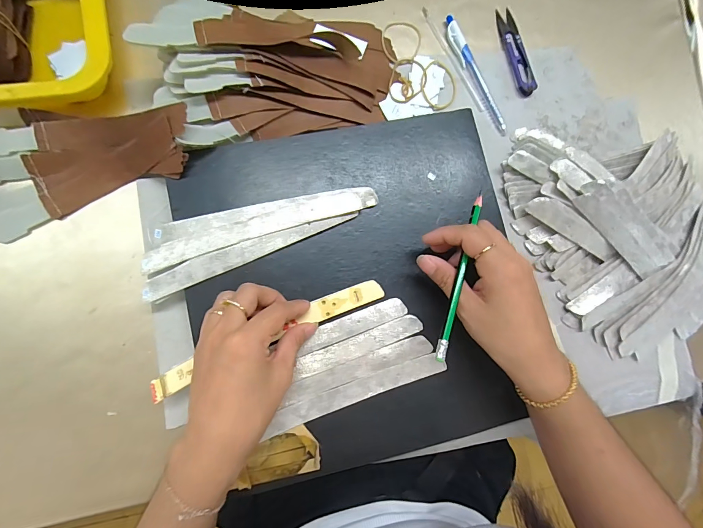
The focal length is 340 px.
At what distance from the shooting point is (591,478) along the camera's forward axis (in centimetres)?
26.7

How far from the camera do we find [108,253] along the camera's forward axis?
0.32m

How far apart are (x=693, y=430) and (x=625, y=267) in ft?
0.71

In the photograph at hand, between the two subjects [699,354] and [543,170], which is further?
[699,354]

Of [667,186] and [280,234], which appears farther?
[667,186]

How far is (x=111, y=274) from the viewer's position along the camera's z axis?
0.32m

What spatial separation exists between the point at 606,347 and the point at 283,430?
0.33 m

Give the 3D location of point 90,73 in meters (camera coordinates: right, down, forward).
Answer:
(-0.225, -0.165, 0.297)

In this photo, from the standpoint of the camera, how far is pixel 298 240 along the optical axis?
31.2cm

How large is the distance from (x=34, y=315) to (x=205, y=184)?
0.623ft

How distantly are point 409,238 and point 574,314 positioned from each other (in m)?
0.19

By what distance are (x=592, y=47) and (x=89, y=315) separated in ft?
1.94

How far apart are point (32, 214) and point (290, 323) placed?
0.826 feet

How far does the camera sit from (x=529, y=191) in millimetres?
356

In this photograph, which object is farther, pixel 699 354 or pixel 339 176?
pixel 699 354

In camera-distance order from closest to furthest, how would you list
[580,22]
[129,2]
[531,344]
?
[531,344] < [129,2] < [580,22]

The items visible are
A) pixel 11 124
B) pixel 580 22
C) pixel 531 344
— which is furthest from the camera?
pixel 580 22

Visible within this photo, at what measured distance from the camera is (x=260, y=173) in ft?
1.04

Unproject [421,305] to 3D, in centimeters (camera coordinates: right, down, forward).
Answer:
(6.6, 3.9, 32.1)

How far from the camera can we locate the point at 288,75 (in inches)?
12.50

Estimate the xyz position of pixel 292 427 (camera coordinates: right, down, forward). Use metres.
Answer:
(-0.051, 0.143, 0.300)

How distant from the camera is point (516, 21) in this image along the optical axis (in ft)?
1.24

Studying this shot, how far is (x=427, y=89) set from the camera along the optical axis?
0.36 m
